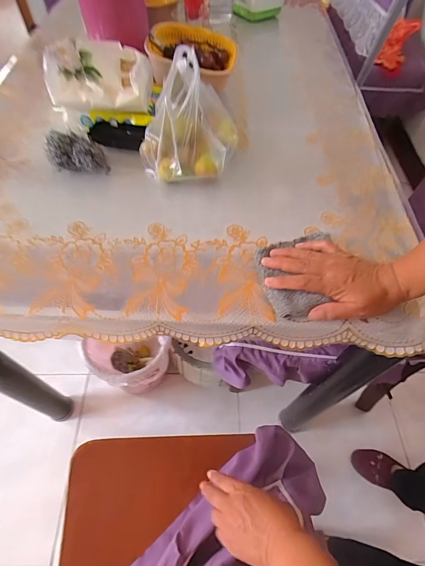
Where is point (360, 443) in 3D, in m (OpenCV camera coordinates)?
(0.454, 0.491, 0.981)

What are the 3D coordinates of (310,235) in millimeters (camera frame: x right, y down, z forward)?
(145, -70, 474)

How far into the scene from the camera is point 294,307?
0.40m

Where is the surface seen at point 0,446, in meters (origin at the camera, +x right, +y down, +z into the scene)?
(-0.629, 0.484, 0.950)

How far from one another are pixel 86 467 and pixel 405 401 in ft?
3.15

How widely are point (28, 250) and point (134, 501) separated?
0.43 metres

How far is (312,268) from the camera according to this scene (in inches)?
16.19

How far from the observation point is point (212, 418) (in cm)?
101.5

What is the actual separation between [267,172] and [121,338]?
0.50m

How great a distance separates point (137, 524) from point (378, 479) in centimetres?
71.7

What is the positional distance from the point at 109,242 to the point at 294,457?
1.594 ft

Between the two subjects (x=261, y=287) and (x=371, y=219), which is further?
(x=371, y=219)

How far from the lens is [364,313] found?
0.39 meters

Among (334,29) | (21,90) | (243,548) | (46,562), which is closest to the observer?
(243,548)

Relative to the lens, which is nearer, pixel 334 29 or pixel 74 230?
pixel 74 230

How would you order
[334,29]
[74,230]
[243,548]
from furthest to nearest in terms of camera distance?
1. [334,29]
2. [74,230]
3. [243,548]

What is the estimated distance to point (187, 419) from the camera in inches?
39.76

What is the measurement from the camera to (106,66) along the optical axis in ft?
1.73

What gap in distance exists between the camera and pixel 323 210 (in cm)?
51.2

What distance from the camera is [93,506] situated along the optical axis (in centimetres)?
52.9

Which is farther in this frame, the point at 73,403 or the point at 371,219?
the point at 73,403

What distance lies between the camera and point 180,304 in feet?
1.34

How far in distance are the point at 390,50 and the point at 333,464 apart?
160.4cm
